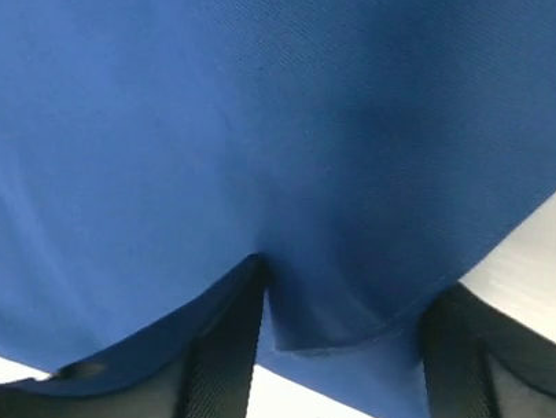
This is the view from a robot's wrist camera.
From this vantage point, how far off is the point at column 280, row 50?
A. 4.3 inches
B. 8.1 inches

A. 4.3 inches

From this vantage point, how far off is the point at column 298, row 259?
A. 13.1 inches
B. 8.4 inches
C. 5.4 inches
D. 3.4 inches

C. 5.4 inches

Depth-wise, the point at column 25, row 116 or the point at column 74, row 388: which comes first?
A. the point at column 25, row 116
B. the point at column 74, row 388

B. the point at column 74, row 388

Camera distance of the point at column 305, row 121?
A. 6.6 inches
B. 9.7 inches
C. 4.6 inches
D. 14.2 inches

C. 4.6 inches

